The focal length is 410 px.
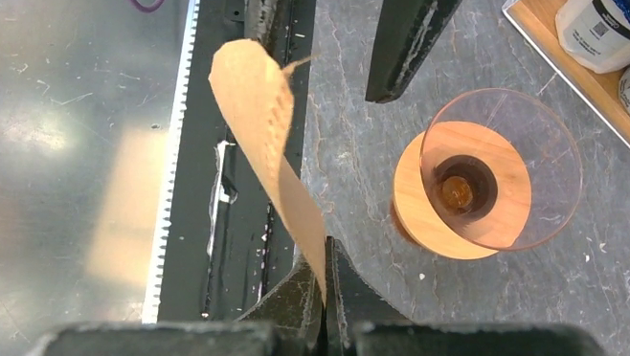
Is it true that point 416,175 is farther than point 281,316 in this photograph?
Yes

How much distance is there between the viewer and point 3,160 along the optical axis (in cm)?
49.1

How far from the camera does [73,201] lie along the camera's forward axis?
48.2 cm

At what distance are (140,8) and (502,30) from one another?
46.2cm

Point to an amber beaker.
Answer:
[458, 190]

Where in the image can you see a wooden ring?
(419, 212)

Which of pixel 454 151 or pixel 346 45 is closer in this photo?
pixel 454 151

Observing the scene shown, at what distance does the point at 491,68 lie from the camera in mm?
525

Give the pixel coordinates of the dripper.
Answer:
(539, 131)

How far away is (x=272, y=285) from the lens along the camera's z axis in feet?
1.540

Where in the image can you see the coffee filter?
(261, 122)

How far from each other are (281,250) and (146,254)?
151 millimetres

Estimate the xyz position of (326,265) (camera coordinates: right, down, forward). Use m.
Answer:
(0.003, 0.024, 0.114)

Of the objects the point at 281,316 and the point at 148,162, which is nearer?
the point at 281,316

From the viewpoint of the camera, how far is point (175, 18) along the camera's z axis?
0.531 m

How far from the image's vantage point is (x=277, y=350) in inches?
1.57

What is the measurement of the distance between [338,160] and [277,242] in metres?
0.122

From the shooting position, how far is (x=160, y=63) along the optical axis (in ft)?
1.699

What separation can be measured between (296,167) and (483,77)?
10.45 inches

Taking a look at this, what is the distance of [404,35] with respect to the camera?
0.308 feet

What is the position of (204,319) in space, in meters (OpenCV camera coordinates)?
(-0.123, 0.157, 0.456)
